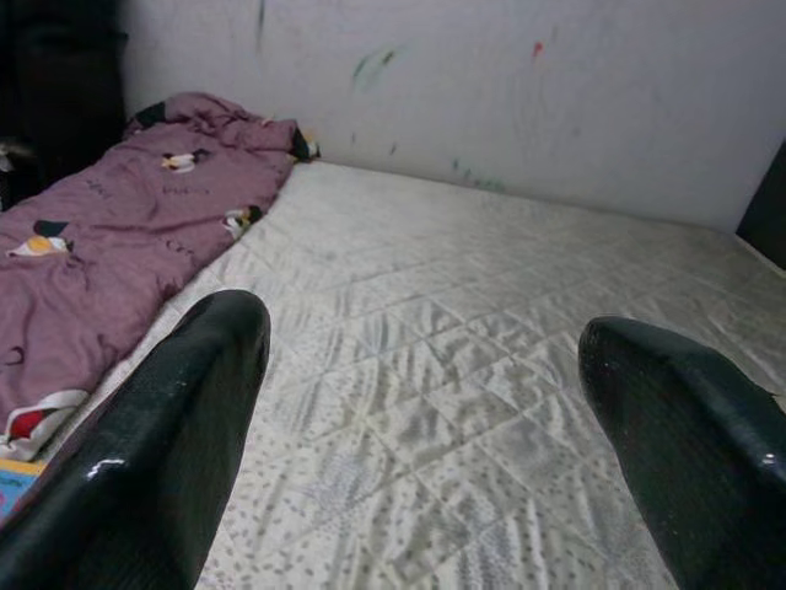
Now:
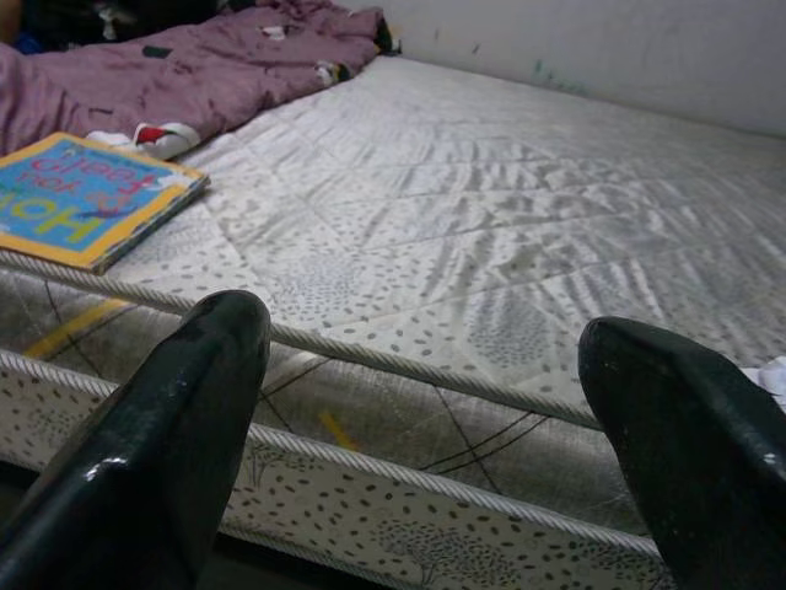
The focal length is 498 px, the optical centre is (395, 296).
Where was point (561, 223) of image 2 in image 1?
[463, 448]
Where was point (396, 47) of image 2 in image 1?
[313, 152]
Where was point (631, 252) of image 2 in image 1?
[529, 484]
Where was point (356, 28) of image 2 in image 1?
[270, 142]
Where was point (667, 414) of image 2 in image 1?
on the gripper
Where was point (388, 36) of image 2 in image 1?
[304, 144]
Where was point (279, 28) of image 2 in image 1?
[188, 157]
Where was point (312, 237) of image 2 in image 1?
hidden
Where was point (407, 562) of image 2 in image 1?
out of view
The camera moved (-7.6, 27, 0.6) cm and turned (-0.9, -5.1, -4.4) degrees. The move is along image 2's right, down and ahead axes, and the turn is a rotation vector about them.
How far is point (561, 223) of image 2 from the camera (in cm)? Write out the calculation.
Same point in image 1: (463, 448)
Lens distortion: small
Corrected for the turn = (463, 448) rotated by (0.9, 5.1, 4.4) degrees = (497, 448)
Disparity in y = 448 - 223 = 225 px
Pixels from centre = 448 - 296 = 152 px
Depth = (focal length · move down - pixels from centre · move ahead) / disparity = (498 · 27 - 152 · 0.6) / 225 = (13446 - 91.2) / 225 = 13354.8 / 225 = 59.4 cm
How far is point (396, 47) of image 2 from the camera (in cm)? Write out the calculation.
Same point in image 1: (313, 152)
Lens distortion: small
Corrected for the turn = (313, 152) rotated by (0.9, 5.1, 4.4) degrees = (369, 141)
Disparity in y = 141 - 47 = 94 px
Pixels from centre = 141 - 296 = -155 px
Depth = (focal length · move down - pixels from centre · move ahead) / disparity = (498 · 27 - (-155) · 0.6) / 94 = (13446 - (-93)) / 94 = 13539 / 94 = 144.0 cm
